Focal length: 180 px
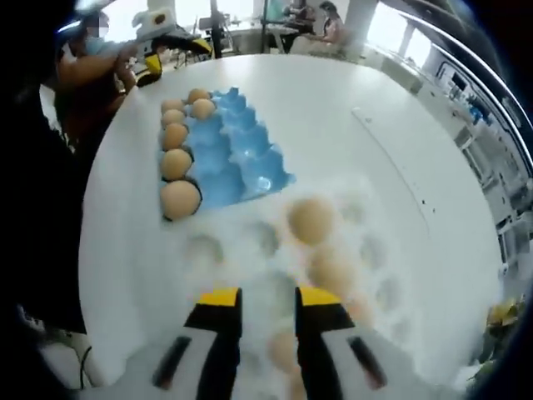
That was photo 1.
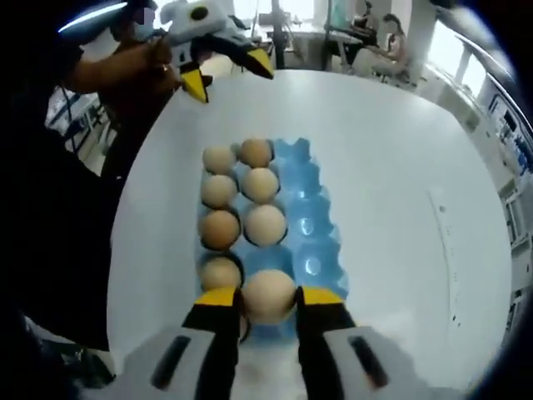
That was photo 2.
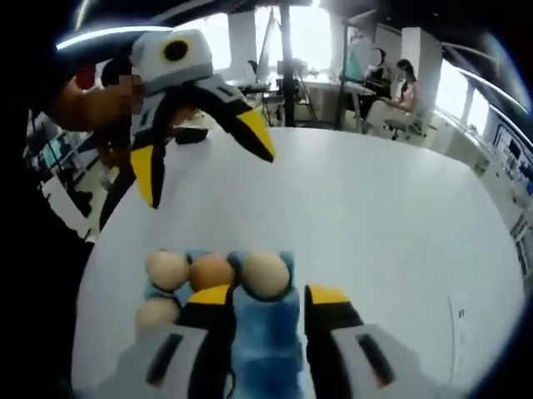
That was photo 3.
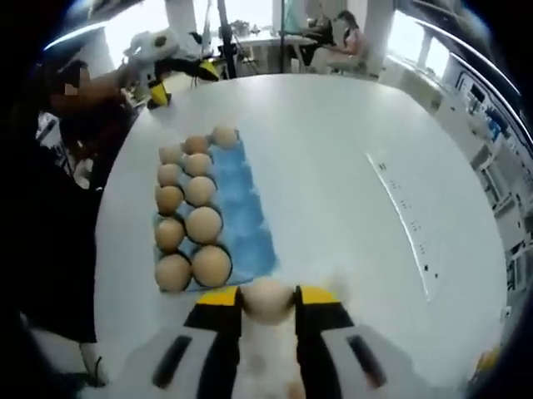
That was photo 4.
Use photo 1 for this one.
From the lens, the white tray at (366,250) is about 152 mm away.
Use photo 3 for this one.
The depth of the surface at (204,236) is 207 mm.
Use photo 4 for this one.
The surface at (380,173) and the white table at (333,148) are 98 mm apart.
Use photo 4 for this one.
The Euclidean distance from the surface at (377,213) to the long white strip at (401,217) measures 52 mm.
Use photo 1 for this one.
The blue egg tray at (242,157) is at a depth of 182 mm.
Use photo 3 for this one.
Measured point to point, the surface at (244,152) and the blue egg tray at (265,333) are 325 mm apart.
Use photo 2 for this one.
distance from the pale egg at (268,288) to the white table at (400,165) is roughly 294 mm
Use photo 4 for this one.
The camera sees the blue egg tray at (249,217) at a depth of 204 mm.
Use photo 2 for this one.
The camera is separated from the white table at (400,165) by 238 mm.
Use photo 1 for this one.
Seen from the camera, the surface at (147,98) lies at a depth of 319 mm.
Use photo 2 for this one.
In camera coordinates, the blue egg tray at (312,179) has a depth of 201 mm.
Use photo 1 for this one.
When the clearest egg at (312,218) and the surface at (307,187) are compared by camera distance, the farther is the surface at (307,187).
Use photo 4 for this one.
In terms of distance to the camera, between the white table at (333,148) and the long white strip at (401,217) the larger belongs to the white table.
